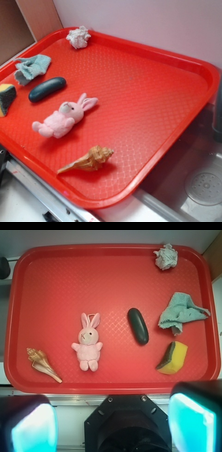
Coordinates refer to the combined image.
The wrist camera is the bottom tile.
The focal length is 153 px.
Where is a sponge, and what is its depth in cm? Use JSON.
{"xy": [173, 357], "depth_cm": 25.7}
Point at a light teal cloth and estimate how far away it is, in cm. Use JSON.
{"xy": [181, 313], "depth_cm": 26.6}
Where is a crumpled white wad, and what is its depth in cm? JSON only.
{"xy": [166, 256], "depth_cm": 29.1}
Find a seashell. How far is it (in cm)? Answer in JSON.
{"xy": [43, 364], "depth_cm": 26.4}
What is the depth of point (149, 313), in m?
0.302
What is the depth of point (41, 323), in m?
0.295
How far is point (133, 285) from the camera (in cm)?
30.8
